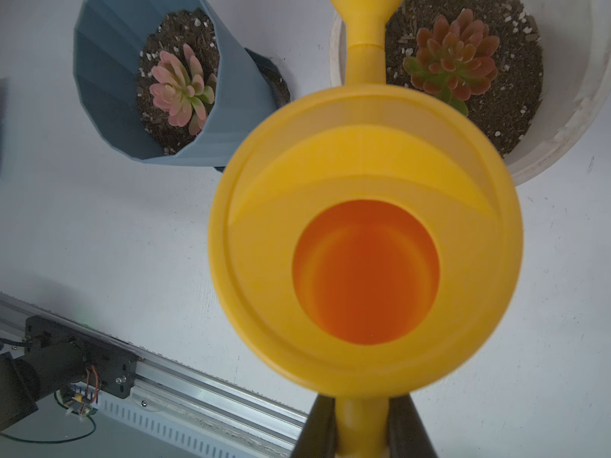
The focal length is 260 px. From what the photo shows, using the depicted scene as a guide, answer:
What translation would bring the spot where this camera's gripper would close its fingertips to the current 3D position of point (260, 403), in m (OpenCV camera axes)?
(-0.076, 0.180, 0.280)

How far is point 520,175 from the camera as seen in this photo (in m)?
0.140

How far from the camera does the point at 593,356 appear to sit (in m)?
0.245

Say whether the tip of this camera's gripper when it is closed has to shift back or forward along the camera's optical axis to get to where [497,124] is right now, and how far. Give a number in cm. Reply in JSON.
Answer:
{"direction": "forward", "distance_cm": 8.3}

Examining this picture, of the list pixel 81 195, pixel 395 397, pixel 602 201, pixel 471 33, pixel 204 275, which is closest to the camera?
pixel 395 397

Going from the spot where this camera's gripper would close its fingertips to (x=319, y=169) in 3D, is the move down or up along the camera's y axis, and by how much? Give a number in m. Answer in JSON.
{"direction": "up", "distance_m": 0.071}

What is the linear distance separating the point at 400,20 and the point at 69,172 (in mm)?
483

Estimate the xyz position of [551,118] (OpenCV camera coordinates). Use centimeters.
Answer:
(16.0, -6.8, 14.6)

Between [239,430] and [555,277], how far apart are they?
0.458 m

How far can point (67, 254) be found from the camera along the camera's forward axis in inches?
17.71

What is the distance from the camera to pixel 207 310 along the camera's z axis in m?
0.388

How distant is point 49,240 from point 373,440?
566 millimetres

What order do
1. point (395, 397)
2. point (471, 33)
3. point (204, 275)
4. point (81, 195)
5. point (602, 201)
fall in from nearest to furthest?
point (395, 397) < point (471, 33) < point (602, 201) < point (204, 275) < point (81, 195)

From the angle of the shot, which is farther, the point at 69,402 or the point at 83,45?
the point at 69,402

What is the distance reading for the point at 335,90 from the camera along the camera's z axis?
83mm

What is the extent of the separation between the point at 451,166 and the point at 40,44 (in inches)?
23.16

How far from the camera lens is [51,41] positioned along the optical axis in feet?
1.400

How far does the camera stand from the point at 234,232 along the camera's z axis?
8.3 cm

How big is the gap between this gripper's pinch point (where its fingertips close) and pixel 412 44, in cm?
21.5

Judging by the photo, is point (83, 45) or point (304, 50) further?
point (304, 50)

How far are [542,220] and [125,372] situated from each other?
594 mm

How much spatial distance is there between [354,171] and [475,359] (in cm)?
33.0

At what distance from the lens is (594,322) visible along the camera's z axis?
0.243m

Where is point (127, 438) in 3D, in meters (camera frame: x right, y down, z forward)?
(-0.273, 0.306, 0.439)

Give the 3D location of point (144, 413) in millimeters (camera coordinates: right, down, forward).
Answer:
(-240, 263, 425)

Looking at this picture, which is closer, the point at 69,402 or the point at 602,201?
the point at 602,201

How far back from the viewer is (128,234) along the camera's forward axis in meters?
0.415
